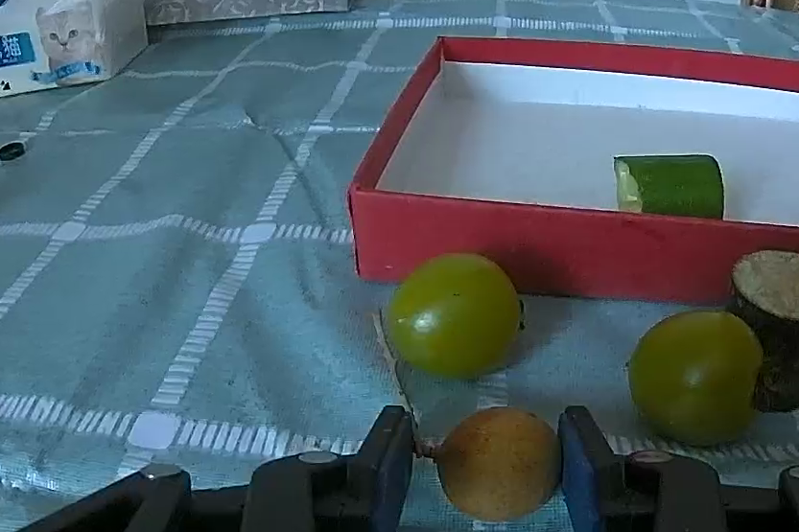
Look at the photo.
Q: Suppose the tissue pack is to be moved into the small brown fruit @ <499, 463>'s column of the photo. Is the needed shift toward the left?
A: No
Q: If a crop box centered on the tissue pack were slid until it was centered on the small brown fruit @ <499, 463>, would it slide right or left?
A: Right
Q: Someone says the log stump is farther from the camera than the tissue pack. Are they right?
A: No
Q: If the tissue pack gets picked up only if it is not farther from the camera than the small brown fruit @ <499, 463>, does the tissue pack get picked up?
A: No
